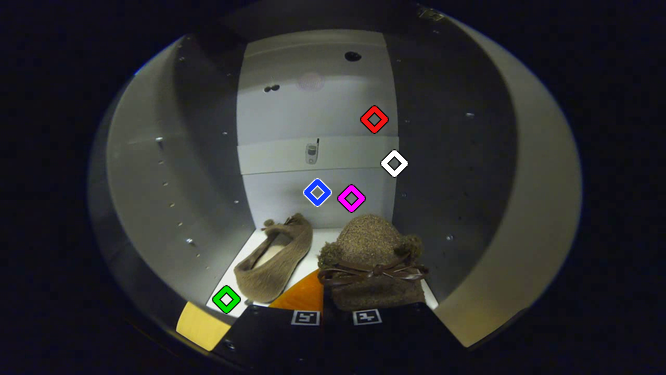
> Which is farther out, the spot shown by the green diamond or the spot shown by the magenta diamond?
spot shown by the magenta diamond
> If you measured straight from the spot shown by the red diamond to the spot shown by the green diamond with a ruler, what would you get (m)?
0.457
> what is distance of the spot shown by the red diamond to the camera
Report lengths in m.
0.311
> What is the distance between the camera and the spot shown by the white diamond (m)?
0.341
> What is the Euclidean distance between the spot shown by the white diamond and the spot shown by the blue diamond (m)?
0.180
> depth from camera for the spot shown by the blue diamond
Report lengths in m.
0.370
